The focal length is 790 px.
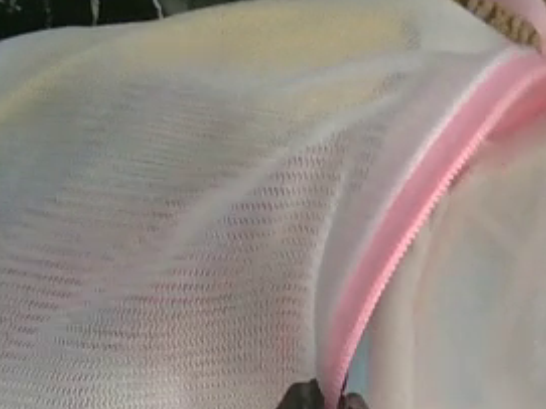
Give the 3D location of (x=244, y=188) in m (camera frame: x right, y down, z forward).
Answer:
(-0.005, -0.003, 0.150)

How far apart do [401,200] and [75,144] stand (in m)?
0.072

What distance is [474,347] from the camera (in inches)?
7.68

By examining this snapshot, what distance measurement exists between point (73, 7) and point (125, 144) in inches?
3.25

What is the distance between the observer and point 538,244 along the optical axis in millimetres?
194

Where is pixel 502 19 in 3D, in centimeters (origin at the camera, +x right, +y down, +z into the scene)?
(6.6, -5.2, 22.6)

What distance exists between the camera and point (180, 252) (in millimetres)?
153

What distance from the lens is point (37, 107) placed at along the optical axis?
17.9cm

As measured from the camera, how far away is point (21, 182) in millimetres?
172

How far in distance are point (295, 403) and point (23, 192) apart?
7.8 cm

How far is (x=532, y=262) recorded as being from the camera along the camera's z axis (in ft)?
0.638

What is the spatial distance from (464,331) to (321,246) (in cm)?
7.1

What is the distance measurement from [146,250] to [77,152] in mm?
28

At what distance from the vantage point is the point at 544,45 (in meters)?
0.215

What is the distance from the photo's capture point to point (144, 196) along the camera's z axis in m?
0.159

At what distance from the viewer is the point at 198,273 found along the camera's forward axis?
0.152 m

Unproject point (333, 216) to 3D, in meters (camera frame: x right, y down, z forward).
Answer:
(0.011, 0.002, 0.144)
